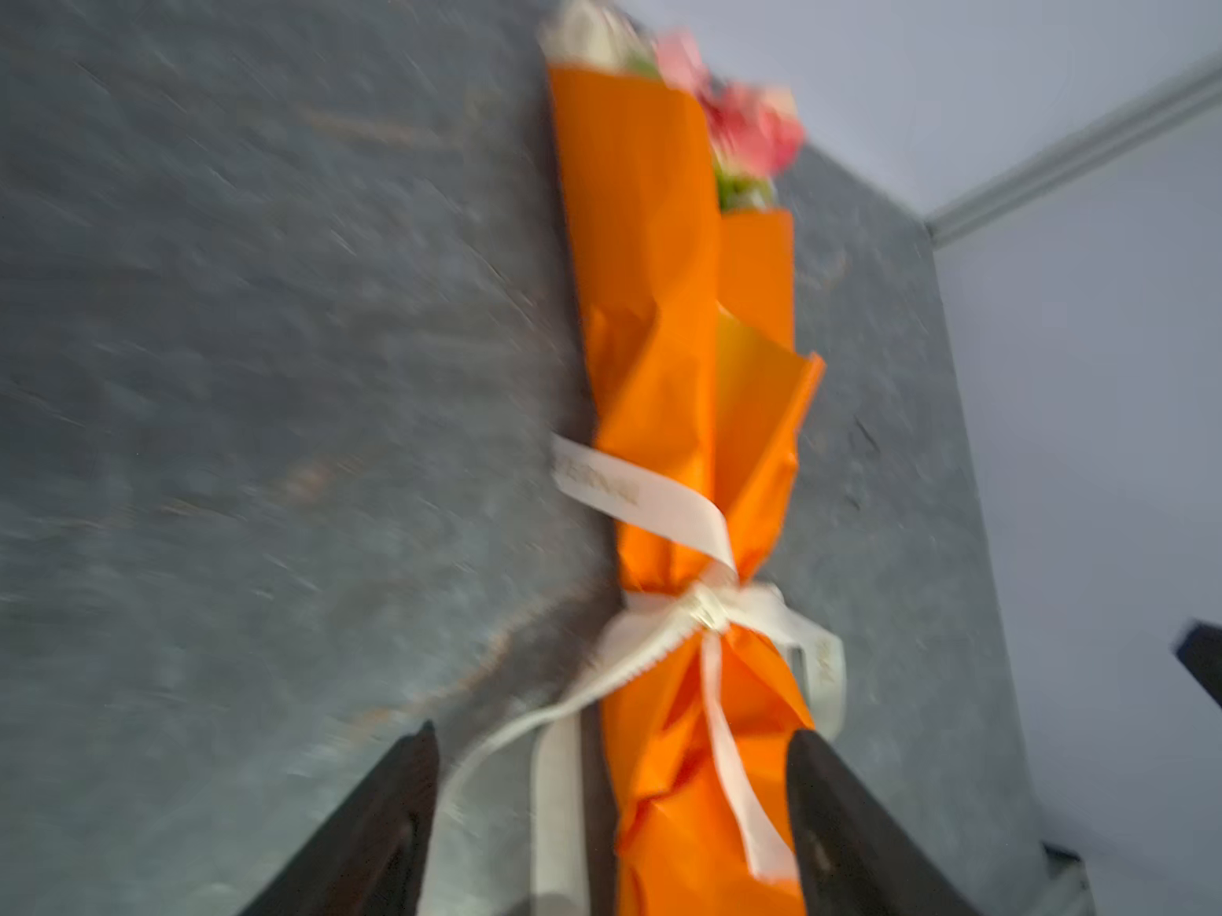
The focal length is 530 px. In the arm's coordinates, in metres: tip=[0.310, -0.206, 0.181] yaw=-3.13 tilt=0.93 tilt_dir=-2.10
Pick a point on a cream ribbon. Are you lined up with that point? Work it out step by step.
Cream ribbon: pixel (644, 499)
Where the gripper would land, going straight down: (368, 694)
Error right in the image ≈ 0.108 m
Error up in the image ≈ 0.082 m
Image right, in the arm's axes = (cos(yaw), sin(yaw)) = (cos(-3.13), sin(-3.13)) = (-1.000, -0.012)
Image up, in the arm's axes = (-sin(yaw), cos(yaw)) = (0.012, -1.000)
Move = error right × image right + error up × image up = 0.108 × (-1.000, -0.012) + 0.082 × (0.012, -1.000) = (-0.107, -0.083) m
Goal = tip + move = (0.310, -0.206) + (-0.107, -0.083) = (0.203, -0.289) m
Length of the move = √((-0.107)² + (-0.083)²) = 0.135 m
Lined up (within 0.02 m)? 0.135 ≥ 0.02, so no
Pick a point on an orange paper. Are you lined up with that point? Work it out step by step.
Orange paper: pixel (701, 381)
Where the gripper would land, going straight down: (368, 694)
Error right in the image ≈ 0.123 m
Error up in the image ≈ 0.134 m
Image right, in the arm's axes = (cos(yaw), sin(yaw)) = (cos(-3.13), sin(-3.13)) = (-1.000, -0.012)
Image up, in the arm's axes = (-sin(yaw), cos(yaw)) = (0.012, -1.000)
Move = error right × image right + error up × image up = 0.123 × (-1.000, -0.012) + 0.134 × (0.012, -1.000) = (-0.121, -0.135) m
Goal = tip + move = (0.310, -0.206) + (-0.121, -0.135) = (0.189, -0.341) m
Length of the move = √((-0.121)² + (-0.135)²) = 0.181 m
Lined up (within 0.02 m)? 0.181 ≥ 0.02, so no
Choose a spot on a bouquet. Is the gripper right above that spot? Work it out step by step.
Bouquet: pixel (675, 148)
Where the gripper would land, going straight down: (368, 694)
Error right in the image ≈ 0.088 m
Error up in the image ≈ 0.227 m
Image right, in the arm's axes = (cos(yaw), sin(yaw)) = (cos(-3.13), sin(-3.13)) = (-1.000, -0.012)
Image up, in the arm's axes = (-sin(yaw), cos(yaw)) = (0.012, -1.000)
Move = error right × image right + error up × image up = 0.088 × (-1.000, -0.012) + 0.227 × (0.012, -1.000) = (-0.085, -0.228) m
Goal = tip + move = (0.310, -0.206) + (-0.085, -0.228) = (0.225, -0.434) m
Length of the move = √((-0.085)² + (-0.228)²) = 0.243 m
Lined up (within 0.02 m)? 0.243 ≥ 0.02, so no
